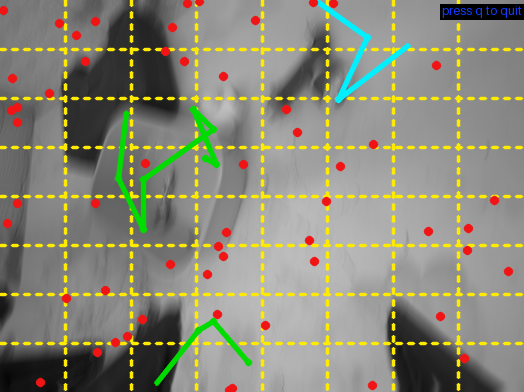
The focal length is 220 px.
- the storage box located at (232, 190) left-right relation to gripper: left
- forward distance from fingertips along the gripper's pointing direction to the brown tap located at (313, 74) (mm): 207
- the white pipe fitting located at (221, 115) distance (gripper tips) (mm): 253
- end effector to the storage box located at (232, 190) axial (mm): 173
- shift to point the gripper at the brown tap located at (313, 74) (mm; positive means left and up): [-33, +87]
